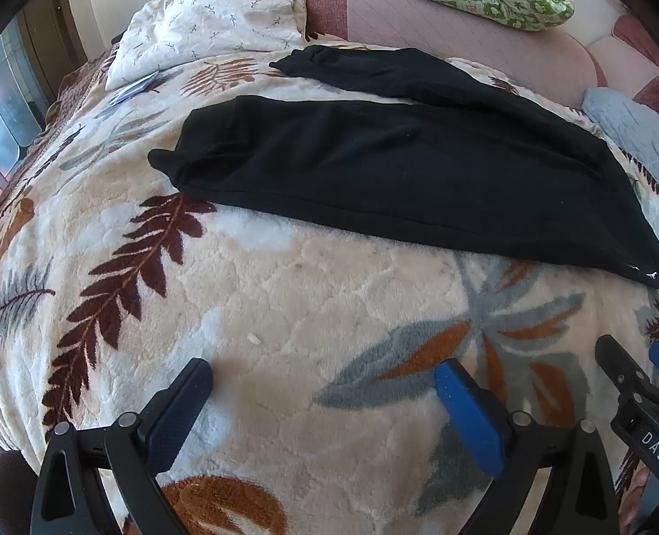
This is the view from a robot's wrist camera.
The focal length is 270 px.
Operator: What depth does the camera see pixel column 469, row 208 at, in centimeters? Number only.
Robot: 14.6
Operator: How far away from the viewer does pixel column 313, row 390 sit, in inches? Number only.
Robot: 4.0
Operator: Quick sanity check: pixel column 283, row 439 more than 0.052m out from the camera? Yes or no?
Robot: Yes
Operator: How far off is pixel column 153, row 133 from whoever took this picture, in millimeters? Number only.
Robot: 176
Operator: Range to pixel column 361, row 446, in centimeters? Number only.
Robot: 8.9
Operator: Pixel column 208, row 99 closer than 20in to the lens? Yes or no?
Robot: Yes
